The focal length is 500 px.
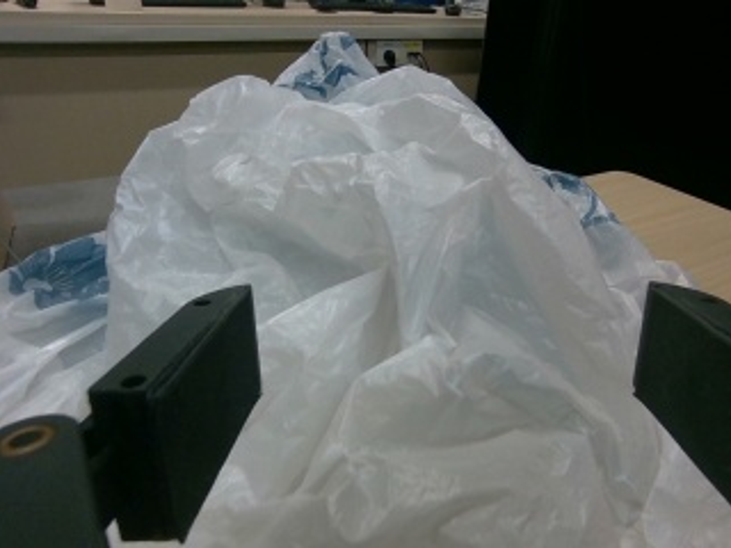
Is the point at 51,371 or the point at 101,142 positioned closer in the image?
the point at 51,371

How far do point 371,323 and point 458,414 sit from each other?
3.9 centimetres

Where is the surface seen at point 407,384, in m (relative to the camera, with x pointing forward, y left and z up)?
(0.138, -0.012, -0.031)

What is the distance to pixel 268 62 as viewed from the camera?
1532 millimetres

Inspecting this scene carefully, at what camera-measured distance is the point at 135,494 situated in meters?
0.07

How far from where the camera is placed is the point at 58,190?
1.44 metres

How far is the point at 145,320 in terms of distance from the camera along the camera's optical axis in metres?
0.18

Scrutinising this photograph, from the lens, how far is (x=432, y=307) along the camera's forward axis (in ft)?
0.50

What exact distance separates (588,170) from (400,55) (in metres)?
0.73

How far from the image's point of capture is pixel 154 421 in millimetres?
67

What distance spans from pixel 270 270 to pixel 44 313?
0.13 meters

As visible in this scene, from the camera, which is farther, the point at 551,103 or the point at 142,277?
the point at 551,103

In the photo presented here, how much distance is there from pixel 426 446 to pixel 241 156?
134 millimetres

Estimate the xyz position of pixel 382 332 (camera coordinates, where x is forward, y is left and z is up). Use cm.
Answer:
(15.8, -0.6, -1.8)

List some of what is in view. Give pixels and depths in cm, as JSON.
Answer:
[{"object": "white plastic bag", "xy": [403, 309], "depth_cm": 15.6}]

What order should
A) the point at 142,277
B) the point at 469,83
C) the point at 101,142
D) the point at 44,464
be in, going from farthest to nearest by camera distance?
1. the point at 469,83
2. the point at 101,142
3. the point at 142,277
4. the point at 44,464

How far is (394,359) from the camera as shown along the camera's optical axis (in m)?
0.14

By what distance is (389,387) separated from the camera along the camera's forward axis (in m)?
0.14
